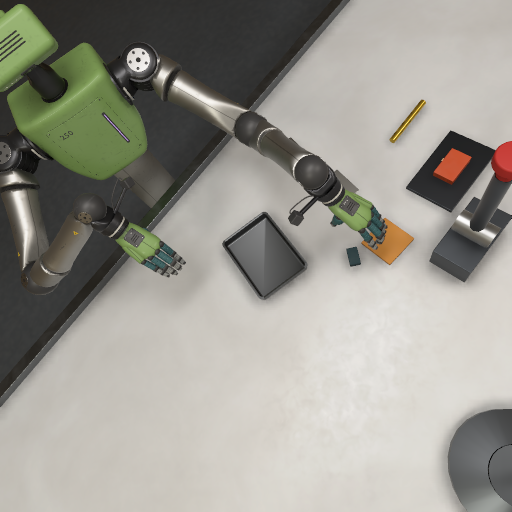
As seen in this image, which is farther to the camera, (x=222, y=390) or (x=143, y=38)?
(x=143, y=38)

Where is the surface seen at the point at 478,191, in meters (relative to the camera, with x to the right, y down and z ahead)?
(0.606, -0.176, 1.112)

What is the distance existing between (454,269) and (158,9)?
3157 millimetres

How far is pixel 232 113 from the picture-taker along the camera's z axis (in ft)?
3.658

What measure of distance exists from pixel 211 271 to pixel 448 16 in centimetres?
113.3

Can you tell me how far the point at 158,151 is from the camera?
2.665 meters

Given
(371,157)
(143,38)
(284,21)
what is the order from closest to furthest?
(371,157), (284,21), (143,38)

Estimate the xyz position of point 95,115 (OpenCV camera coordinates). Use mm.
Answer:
(-433, -379, 1102)

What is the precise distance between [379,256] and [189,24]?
2683mm

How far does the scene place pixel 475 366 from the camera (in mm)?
971

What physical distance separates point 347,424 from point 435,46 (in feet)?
3.875

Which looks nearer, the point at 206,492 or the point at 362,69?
the point at 206,492

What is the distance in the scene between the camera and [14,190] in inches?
43.58

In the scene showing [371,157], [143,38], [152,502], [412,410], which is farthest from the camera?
[143,38]

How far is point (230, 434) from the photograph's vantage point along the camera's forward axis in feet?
3.501

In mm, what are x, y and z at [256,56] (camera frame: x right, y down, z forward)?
(3, -1331, 2722)

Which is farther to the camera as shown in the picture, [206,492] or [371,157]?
[371,157]

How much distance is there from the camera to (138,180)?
4.700 feet

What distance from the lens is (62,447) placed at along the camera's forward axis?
1179 millimetres

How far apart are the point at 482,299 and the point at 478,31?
0.869m

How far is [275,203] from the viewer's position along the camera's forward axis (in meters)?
1.267

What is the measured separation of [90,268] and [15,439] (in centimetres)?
137.8

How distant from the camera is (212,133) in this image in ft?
8.518
